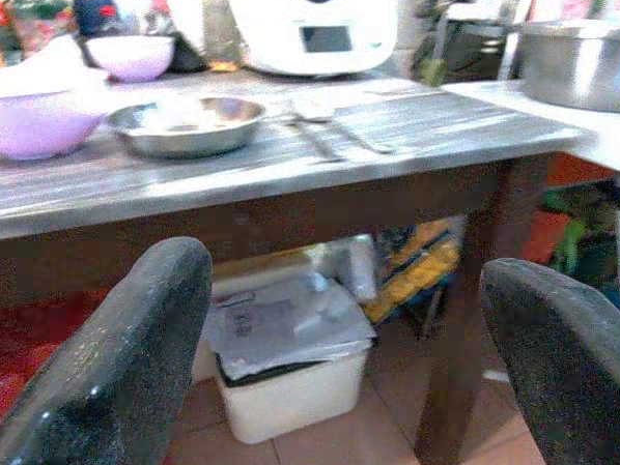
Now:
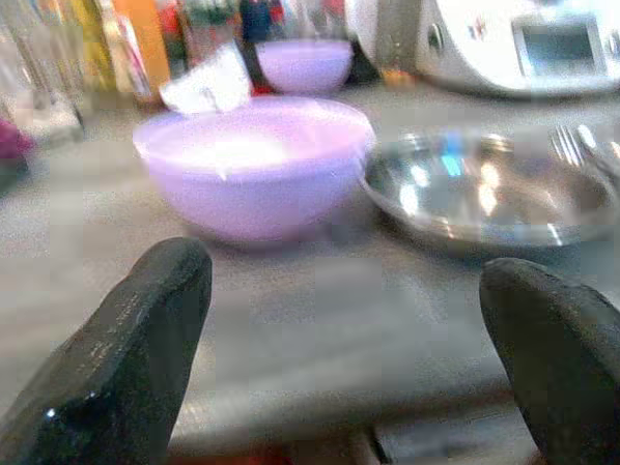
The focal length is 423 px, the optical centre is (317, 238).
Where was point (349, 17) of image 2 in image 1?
[176, 17]
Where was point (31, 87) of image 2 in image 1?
out of view
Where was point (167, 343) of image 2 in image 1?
on the gripper
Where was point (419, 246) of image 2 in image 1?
[138, 155]
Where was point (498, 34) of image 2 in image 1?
[280, 31]
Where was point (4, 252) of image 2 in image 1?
out of view
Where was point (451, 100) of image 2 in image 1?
[249, 83]
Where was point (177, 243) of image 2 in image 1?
on the gripper
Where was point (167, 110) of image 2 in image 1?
hidden
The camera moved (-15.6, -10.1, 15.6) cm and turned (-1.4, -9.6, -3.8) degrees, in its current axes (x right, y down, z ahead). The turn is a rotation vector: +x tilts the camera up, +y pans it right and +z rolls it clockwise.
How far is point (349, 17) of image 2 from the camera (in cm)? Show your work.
In image 1: (176, 17)
Lens distortion: small
With the camera's turn undone = (176, 17) rotated by (1.4, 9.6, 3.8) degrees = (265, 6)
Disparity in x = 265 − 349 = -84 px
Pixels from centre = 265 − 317 = -52 px
Depth = (focal length × move right − pixels from centre × move ahead) / disparity = (423 × (-15.6) − (-52) × 15.6) / (-84) = (-6598.8 − (-811.2)) / (-84) = -5787.6 / (-84) = 68.9 cm
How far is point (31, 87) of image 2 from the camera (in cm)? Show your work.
In image 1: out of view, so can't triangulate
Depth by eye ≈ 57.5 cm
